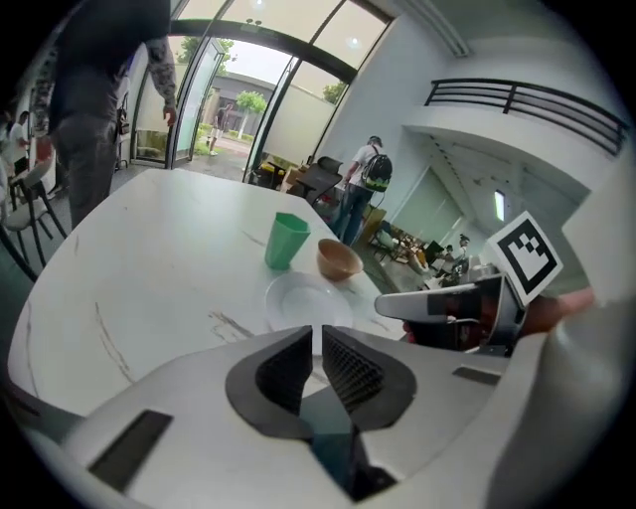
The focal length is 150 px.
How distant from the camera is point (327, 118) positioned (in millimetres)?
2097

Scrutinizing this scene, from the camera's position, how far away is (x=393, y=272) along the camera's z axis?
3023mm

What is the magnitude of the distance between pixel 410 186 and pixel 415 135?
1.118 metres

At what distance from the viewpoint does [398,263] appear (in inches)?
144.34

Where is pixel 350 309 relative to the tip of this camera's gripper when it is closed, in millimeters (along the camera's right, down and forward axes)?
(54, 52, 152)

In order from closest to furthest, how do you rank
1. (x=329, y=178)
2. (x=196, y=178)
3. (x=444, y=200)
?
(x=196, y=178)
(x=329, y=178)
(x=444, y=200)

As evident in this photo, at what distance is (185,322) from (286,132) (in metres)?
2.933

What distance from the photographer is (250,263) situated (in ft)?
0.864

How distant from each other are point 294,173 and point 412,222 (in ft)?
11.377

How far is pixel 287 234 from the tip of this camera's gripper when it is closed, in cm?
15.5

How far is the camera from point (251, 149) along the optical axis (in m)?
2.199

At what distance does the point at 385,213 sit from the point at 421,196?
122.2 cm

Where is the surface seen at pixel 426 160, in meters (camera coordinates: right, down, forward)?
(2.440, -2.045, 2.565)

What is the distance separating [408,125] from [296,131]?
201.8 cm

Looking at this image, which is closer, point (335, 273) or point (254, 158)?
point (335, 273)

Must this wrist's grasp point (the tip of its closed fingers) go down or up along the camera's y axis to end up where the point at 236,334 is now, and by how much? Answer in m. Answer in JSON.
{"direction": "down", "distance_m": 0.050}

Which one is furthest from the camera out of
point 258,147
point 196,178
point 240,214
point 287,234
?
point 258,147

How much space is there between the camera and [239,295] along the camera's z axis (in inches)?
8.11

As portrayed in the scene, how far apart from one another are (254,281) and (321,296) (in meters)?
0.122

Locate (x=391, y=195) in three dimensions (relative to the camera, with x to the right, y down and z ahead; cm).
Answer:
(163.8, -126.5, 298.5)

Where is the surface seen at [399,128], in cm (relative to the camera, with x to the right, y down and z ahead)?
(153.8, -229.1, 208.0)

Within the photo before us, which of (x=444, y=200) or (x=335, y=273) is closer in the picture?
(x=335, y=273)

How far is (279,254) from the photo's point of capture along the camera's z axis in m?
0.257

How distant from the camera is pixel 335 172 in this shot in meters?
1.578

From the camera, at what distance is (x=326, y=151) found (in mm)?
2229

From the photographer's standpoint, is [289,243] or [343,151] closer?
[289,243]

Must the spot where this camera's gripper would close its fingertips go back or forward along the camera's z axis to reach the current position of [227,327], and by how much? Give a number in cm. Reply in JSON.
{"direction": "forward", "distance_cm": 5.3}
